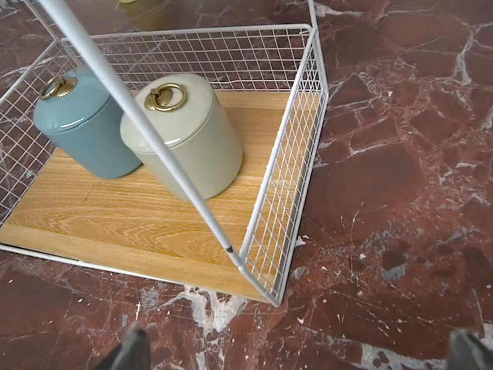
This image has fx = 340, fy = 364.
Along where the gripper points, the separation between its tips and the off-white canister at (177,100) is 0.178 m.
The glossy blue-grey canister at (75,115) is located 0.278 m from the end effector's fingertips.
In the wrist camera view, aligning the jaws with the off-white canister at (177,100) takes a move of 0.090 m left and 0.005 m up.
